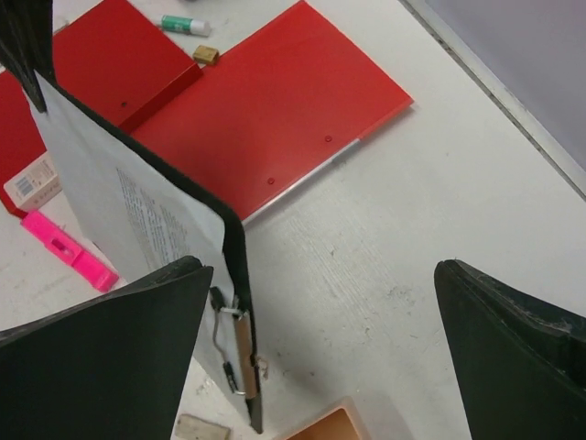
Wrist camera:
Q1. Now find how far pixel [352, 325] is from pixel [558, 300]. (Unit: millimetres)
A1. 221mm.

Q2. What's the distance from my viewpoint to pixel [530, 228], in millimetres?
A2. 423mm.

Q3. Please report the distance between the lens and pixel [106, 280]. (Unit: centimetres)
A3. 48.5cm.

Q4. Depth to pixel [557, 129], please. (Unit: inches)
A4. 17.8in.

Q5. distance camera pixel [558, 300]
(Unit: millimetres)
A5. 395mm.

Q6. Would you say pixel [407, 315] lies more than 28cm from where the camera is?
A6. Yes.

